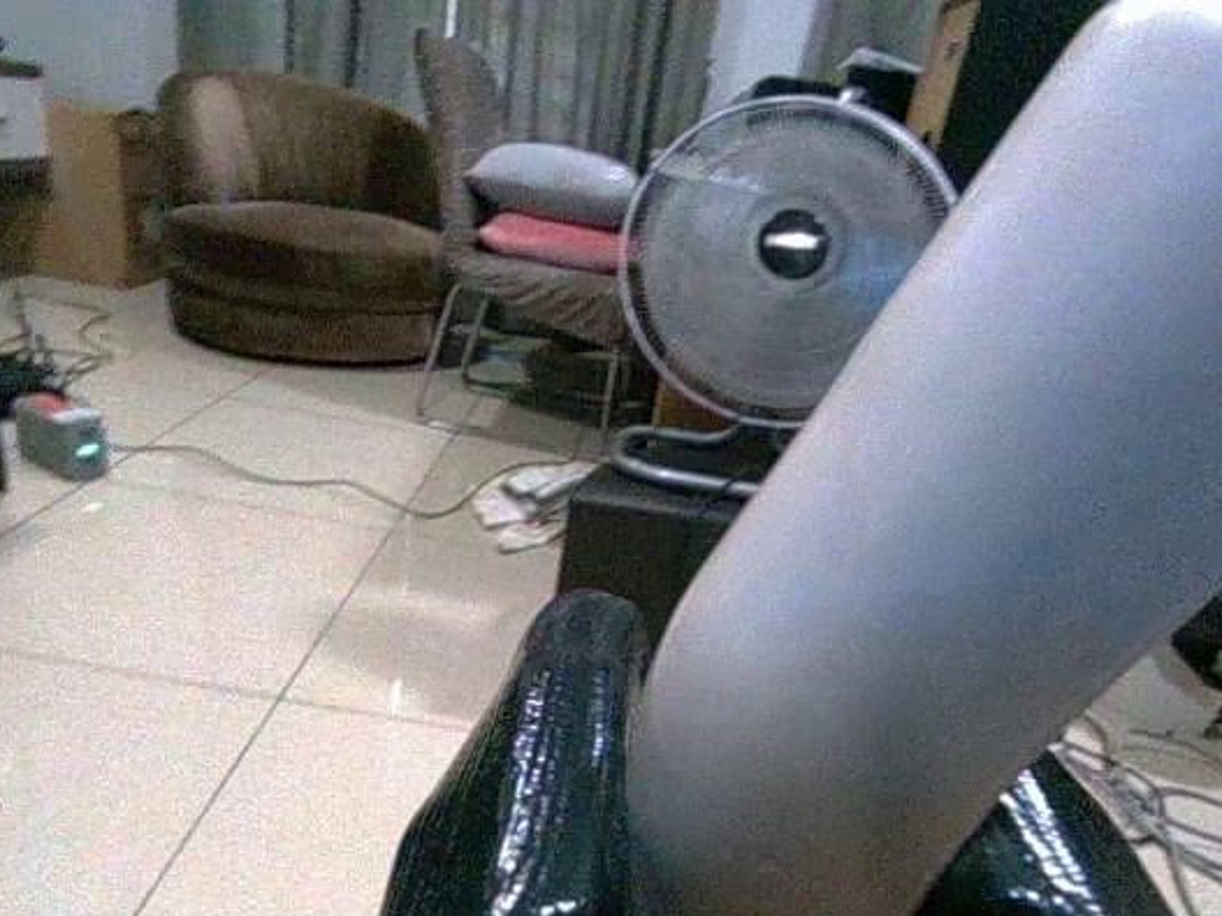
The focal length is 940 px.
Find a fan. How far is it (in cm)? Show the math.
Location: (782, 219)
Edge pixels: (615, 462), (857, 105)
Apparent size = sqrt((857 - 615)^2 + (462 - 105)^2) = 431 px
Physical size ≈ 51.1 cm
Depth = focal length * physical size / apparent size = 940 * 51.1 / 431 = 111.4 cm
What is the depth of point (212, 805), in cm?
92.8
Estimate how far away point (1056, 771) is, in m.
0.067
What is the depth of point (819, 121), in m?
1.102
